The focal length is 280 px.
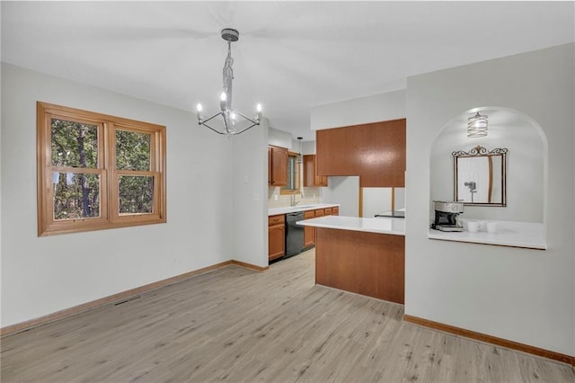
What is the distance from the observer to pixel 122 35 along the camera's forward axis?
2133 mm

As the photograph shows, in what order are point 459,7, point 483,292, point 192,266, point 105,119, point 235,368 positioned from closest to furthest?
point 459,7 < point 235,368 < point 483,292 < point 105,119 < point 192,266

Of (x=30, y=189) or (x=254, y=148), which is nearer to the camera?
(x=30, y=189)

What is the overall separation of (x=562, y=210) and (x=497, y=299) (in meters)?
0.92

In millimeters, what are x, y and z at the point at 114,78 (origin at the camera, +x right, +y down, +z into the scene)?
(-1861, -1213, 3000)

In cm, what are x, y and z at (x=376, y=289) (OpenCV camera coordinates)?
(112, 123, 350)

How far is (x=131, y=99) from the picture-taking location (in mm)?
3590

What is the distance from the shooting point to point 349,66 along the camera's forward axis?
2701 millimetres

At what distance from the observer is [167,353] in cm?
237

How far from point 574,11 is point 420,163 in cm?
146

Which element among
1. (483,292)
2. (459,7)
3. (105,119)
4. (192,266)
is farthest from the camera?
(192,266)

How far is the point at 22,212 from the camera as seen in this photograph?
8.98 ft

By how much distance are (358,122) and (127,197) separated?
10.5 ft

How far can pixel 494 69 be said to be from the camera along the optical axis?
251cm

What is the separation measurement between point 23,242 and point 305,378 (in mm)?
2952

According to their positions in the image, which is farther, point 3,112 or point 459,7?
point 3,112

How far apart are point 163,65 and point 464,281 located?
353 cm

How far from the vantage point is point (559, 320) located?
2.29m

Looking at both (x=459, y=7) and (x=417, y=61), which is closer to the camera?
(x=459, y=7)

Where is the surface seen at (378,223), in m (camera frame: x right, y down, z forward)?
(1.23, 0.43, 3.76)

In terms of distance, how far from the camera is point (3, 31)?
6.84 feet

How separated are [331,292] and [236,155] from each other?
9.04ft

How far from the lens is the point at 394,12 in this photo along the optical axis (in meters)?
1.83
